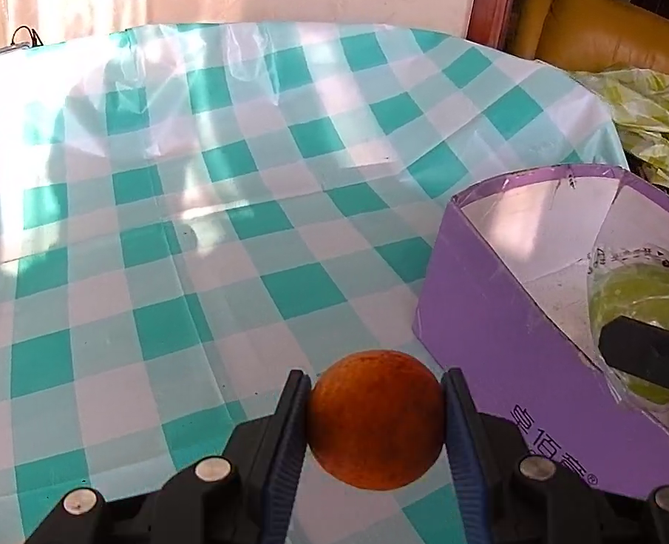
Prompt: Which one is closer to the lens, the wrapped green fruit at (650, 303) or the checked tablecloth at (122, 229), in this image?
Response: wrapped green fruit

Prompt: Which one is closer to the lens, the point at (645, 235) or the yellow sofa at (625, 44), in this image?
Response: point at (645, 235)

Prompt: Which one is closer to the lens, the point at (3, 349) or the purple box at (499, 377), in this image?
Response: purple box at (499, 377)

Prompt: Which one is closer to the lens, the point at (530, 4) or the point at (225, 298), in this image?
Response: point at (225, 298)

